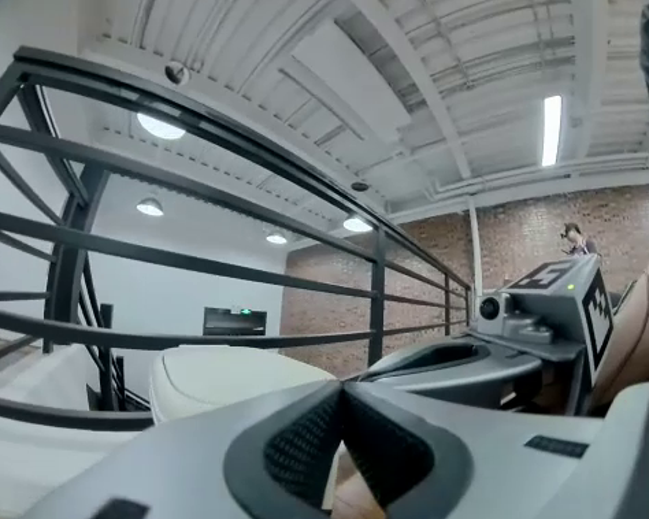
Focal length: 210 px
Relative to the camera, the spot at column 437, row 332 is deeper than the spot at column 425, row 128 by 0.67m.
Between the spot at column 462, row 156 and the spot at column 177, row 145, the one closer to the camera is the spot at column 462, row 156.
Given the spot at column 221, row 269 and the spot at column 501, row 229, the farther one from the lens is the spot at column 501, row 229.
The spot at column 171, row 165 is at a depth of 3.81m.
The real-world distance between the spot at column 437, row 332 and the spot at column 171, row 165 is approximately 6.43m.
